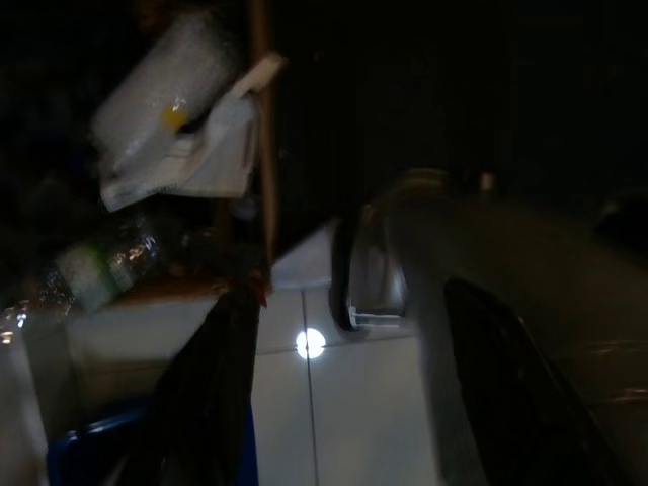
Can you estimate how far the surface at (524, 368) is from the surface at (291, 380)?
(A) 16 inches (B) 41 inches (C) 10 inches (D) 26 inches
D

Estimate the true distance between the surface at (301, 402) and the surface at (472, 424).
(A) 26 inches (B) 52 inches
A

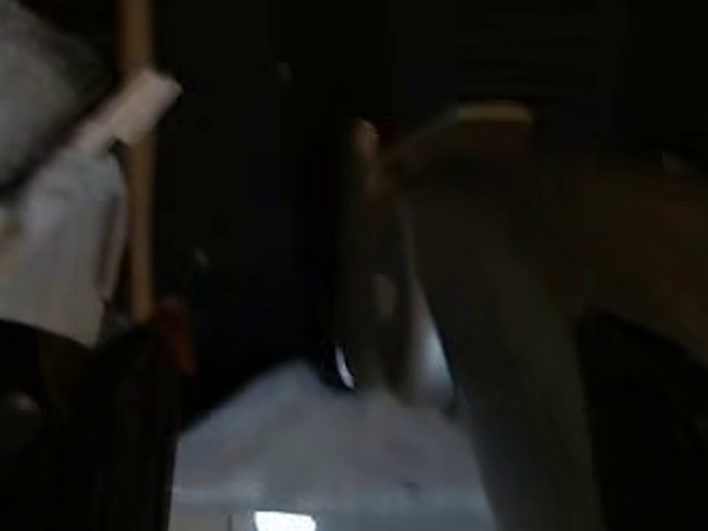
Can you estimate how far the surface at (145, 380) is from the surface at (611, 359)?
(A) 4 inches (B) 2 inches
B

